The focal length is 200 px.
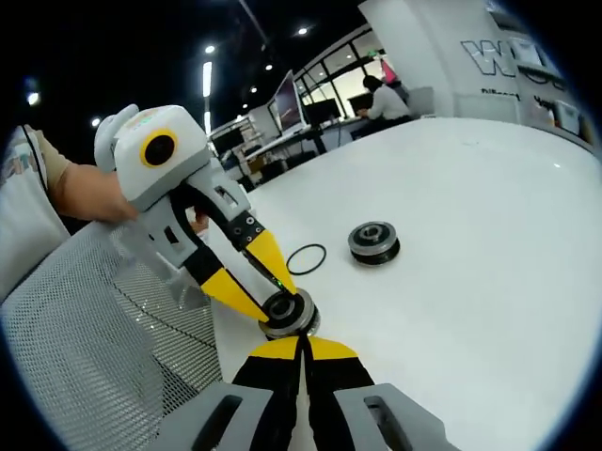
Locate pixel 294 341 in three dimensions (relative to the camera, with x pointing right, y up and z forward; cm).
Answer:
(-0.5, -5.5, 9.6)

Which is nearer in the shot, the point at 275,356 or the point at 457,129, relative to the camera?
the point at 275,356

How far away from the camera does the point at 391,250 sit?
14.8 centimetres

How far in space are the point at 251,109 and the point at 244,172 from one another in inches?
90.63

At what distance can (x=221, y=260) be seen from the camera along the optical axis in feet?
0.90

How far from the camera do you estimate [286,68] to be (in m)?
2.97

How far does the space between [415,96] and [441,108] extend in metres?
0.34

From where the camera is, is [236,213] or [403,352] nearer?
[403,352]

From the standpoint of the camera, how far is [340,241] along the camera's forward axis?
201mm

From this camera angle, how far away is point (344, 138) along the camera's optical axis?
1984 mm

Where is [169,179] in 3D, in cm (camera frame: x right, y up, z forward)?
(-9.9, 4.4, 12.0)

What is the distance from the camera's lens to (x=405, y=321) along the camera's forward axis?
0.340ft

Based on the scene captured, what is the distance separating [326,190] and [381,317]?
0.26 metres

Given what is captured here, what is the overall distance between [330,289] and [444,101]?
2.37 m

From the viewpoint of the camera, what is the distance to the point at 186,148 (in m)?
0.12

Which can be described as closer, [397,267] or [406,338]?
[406,338]

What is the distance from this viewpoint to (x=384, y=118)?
1.70m

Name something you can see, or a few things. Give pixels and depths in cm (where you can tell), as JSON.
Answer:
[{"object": "metal wheel", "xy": [286, 313], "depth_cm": 12.4}, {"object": "freed rubber ring", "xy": [307, 259]}]
